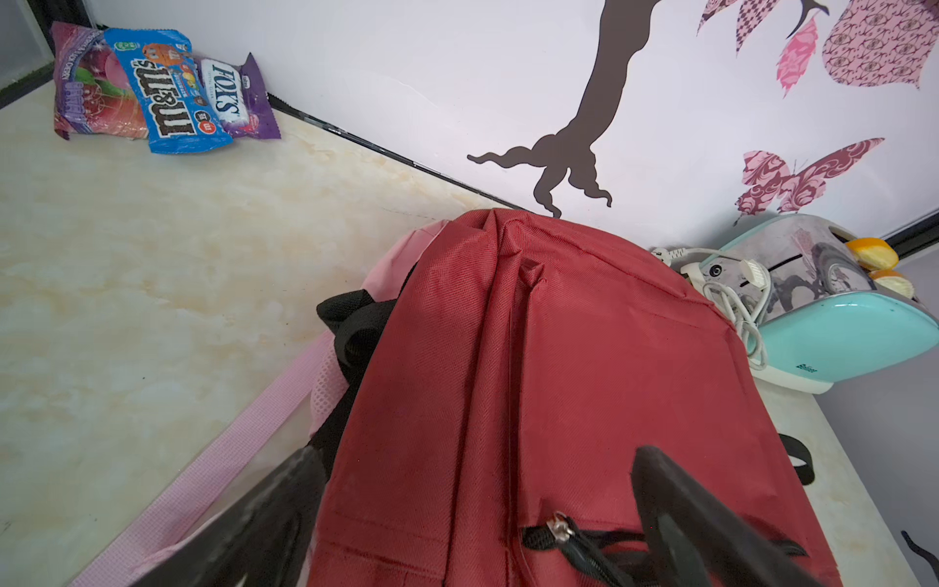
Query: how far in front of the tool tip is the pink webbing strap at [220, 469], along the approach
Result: 7.7 cm
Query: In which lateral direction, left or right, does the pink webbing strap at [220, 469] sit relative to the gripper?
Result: left
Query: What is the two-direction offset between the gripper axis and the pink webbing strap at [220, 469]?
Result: left by 16.3 cm, then down by 10.8 cm
